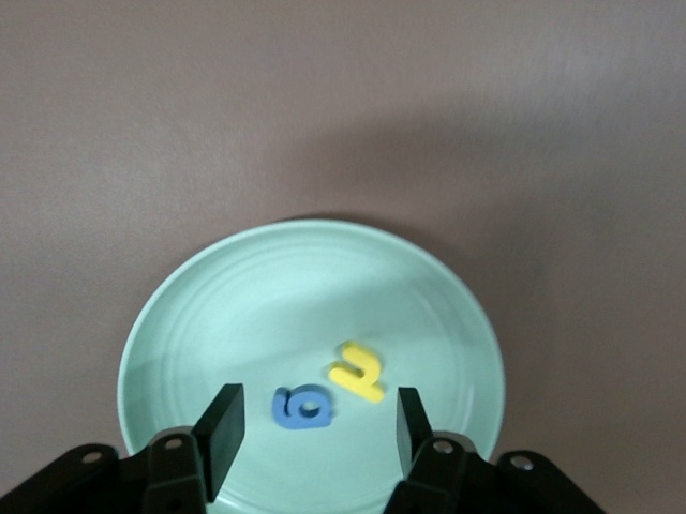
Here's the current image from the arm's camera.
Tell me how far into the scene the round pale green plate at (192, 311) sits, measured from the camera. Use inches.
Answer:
About 8.7 in.
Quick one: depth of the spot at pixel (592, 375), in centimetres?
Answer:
Depth: 24.8 cm.
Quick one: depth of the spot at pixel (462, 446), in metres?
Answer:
Approximately 0.116 m.
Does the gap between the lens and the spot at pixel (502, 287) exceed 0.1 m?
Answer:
yes
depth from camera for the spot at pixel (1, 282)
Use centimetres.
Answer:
22.0 cm, roughly.
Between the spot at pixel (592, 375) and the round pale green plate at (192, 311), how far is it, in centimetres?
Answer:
Roughly 23.5 cm in a straight line.
